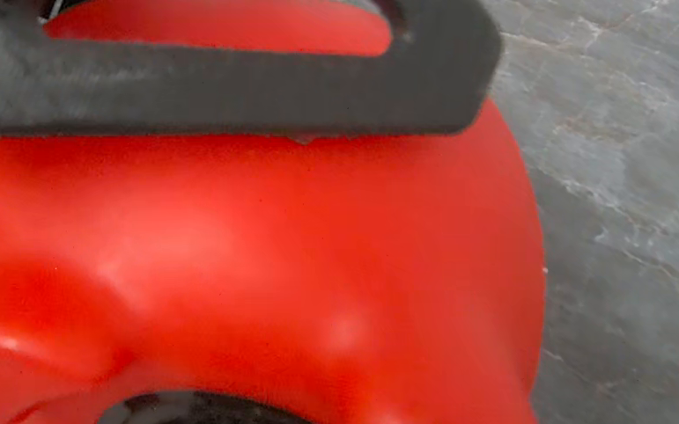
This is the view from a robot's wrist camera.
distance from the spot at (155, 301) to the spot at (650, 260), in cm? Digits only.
17.2
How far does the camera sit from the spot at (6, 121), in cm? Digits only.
5.5
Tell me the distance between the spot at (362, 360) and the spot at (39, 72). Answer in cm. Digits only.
4.9
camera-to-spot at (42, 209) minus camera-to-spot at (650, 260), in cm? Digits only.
-13.0
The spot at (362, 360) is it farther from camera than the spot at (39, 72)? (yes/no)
Yes
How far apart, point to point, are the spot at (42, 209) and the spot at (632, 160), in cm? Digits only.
20.3
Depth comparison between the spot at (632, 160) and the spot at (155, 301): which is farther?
spot at (632, 160)
